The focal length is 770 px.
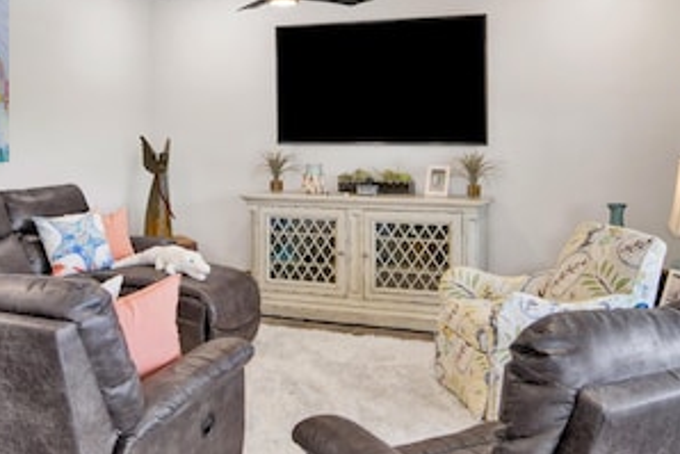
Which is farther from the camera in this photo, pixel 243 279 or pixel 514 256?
pixel 514 256

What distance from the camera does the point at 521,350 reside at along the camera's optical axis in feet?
4.91

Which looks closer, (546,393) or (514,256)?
(546,393)

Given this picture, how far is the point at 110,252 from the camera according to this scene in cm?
487

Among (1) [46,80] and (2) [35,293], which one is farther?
(1) [46,80]

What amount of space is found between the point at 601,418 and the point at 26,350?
1356 mm

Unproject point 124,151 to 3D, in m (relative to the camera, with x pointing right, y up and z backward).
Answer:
(-1.77, 0.62, -6.18)

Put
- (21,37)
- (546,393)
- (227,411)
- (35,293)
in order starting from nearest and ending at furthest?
(546,393), (35,293), (227,411), (21,37)

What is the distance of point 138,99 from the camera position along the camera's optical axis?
6307 millimetres

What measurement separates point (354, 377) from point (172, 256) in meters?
1.27

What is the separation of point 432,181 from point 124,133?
98.4 inches

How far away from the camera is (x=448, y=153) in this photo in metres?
5.78

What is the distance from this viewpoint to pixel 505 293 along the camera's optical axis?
4.25 metres

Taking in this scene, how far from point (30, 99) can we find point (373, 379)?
2.96 m

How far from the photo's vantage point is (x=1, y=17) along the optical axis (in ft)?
15.7

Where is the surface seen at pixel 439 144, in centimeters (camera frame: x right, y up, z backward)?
(72, 62, -577)

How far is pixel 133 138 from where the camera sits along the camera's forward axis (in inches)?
247

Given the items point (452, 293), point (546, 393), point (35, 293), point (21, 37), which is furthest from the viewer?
point (21, 37)

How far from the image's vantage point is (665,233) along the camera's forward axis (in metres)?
5.39

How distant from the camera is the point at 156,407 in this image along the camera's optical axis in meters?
2.24

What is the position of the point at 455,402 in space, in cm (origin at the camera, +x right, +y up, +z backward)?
(55, -85, -403)

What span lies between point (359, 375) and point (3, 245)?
7.21 ft

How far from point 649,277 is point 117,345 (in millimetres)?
2357
